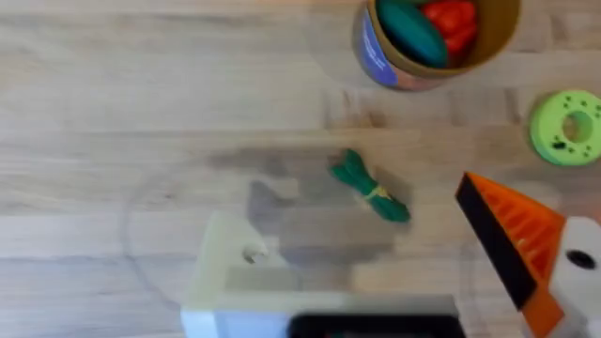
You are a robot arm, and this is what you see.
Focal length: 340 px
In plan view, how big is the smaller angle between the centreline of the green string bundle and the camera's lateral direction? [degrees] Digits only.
46
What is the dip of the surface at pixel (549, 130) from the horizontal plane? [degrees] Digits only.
9
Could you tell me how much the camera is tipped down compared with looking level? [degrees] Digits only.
86
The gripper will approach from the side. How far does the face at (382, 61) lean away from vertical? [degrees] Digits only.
6
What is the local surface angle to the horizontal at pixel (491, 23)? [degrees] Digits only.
85
